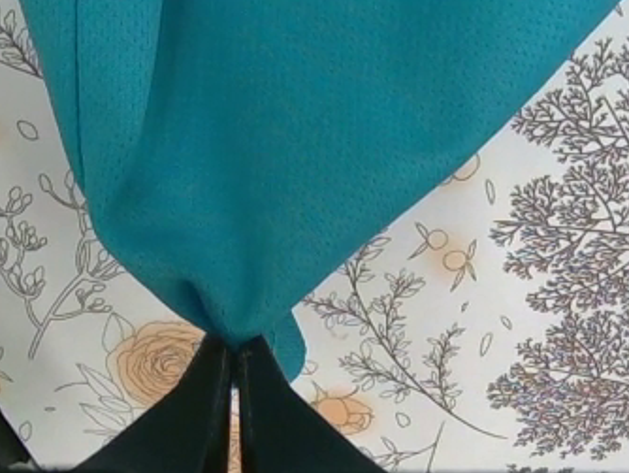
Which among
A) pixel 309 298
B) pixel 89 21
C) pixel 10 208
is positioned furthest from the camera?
pixel 309 298

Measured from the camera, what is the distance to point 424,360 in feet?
0.77

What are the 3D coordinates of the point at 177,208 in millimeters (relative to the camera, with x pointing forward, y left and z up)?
(160, 30, 6)

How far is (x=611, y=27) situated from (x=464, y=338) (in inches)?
3.83

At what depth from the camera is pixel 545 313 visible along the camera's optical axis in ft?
0.74

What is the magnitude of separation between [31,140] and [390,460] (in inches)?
6.29

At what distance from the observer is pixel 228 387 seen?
0.11 m

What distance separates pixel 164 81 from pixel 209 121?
0.01 metres

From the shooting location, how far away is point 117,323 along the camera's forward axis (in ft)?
0.73

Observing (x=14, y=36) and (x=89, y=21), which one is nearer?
(x=89, y=21)

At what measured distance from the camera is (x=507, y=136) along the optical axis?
0.644 feet

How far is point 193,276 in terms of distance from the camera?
0.15m

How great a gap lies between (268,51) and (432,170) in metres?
0.05

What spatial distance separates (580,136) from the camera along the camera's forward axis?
0.647ft

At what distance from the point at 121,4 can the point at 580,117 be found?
0.385 ft

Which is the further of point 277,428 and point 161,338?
point 161,338

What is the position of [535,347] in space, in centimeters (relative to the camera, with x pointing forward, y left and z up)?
(23.4, -6.7, -3.4)

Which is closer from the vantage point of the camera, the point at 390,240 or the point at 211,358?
the point at 211,358

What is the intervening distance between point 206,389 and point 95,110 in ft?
0.25

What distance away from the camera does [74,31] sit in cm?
14.6

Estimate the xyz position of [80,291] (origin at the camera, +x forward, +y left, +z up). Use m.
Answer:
(0.217, 0.071, -0.016)

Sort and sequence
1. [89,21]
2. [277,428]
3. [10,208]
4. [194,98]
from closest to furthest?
[277,428]
[89,21]
[194,98]
[10,208]

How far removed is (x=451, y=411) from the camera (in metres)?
0.25
